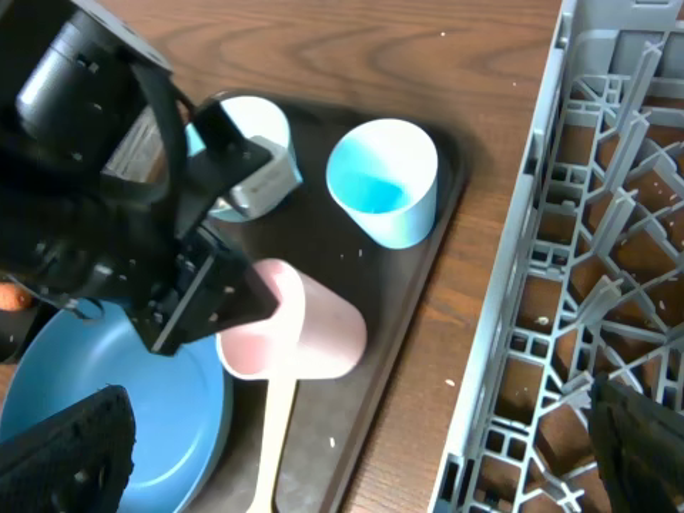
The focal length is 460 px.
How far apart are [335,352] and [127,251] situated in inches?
5.80

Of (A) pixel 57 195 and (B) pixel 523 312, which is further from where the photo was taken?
(B) pixel 523 312

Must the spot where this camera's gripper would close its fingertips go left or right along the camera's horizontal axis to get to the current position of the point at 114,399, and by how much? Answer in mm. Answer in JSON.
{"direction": "left", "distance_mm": 45}

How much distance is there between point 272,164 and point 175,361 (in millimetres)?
211

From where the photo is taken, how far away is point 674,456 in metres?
0.071

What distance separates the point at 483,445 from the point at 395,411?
0.066m

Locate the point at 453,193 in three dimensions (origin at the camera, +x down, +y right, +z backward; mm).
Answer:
(-52, 92, -377)

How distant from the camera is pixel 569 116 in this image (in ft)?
1.196

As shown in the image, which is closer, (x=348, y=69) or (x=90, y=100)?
(x=90, y=100)

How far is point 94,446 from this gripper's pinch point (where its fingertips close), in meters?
0.047

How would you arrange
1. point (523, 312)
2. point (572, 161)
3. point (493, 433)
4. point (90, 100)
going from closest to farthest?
point (90, 100), point (493, 433), point (523, 312), point (572, 161)

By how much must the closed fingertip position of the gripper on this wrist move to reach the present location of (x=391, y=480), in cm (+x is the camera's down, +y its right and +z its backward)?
(12.0, 3.2, -22.2)

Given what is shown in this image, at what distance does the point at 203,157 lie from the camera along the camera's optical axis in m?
0.259

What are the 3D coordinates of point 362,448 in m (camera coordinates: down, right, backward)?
(0.137, 0.015, -0.330)

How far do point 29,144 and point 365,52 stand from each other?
0.370 metres

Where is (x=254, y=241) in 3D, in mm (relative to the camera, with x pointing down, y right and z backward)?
(-14, -79, -422)

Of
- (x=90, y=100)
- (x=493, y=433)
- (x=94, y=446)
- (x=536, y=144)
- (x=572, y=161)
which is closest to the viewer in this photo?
(x=94, y=446)

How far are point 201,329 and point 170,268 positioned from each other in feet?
0.121

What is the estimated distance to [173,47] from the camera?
22.44 inches

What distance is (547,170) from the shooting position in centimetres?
34.5

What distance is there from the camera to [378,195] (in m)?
0.371

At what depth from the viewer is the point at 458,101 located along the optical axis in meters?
0.419

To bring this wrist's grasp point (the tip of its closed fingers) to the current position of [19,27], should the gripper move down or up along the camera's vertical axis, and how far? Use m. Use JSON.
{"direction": "up", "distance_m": 0.113}

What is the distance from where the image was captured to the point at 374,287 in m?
0.372

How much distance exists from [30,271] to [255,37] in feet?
1.385

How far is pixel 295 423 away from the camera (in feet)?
1.144

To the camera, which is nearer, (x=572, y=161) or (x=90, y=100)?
(x=90, y=100)
